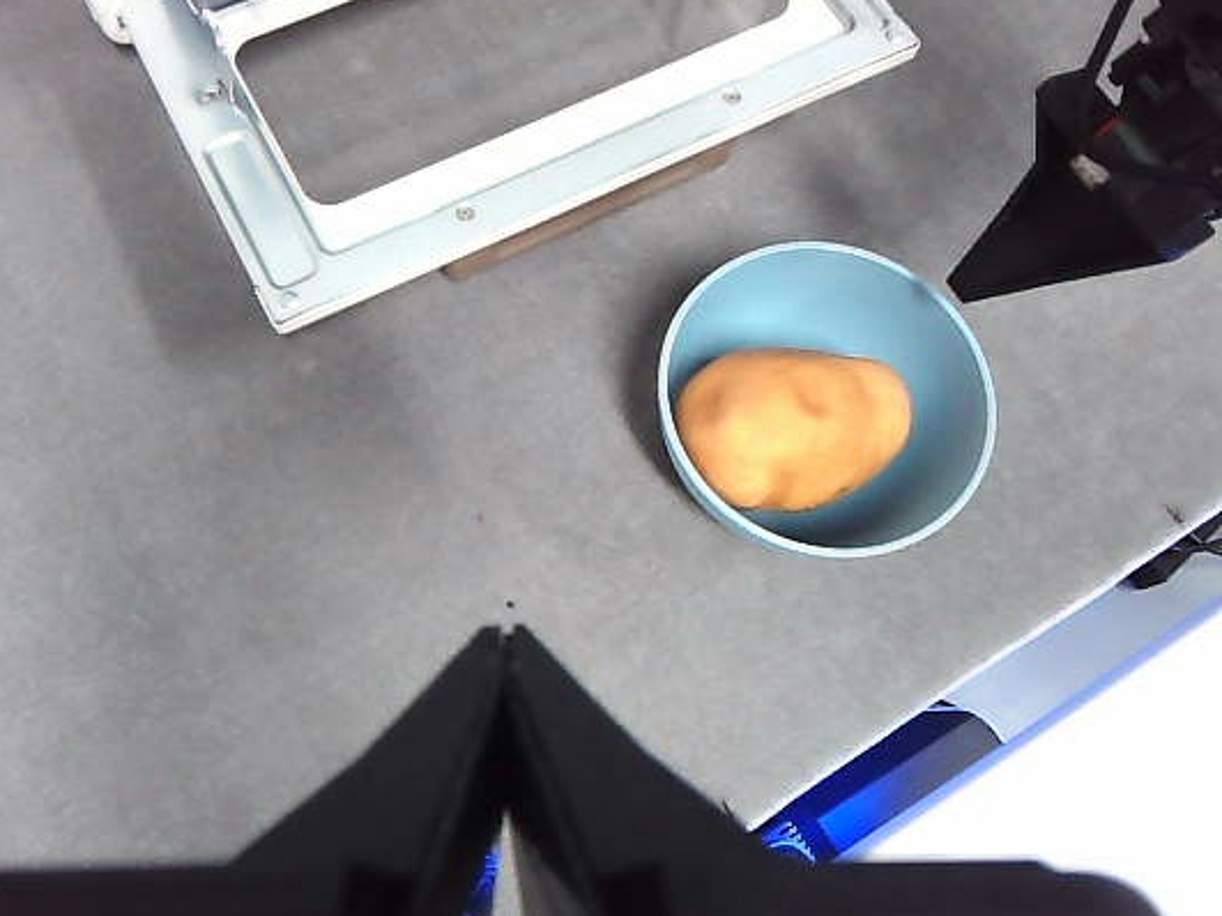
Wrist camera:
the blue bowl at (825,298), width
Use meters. 0.118m
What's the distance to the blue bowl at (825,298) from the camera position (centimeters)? 40.9cm
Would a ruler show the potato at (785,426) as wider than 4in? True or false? False
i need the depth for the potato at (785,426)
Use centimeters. 36.0cm
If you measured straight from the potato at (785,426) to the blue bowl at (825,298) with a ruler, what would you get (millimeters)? 76mm
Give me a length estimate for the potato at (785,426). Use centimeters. 8.3cm
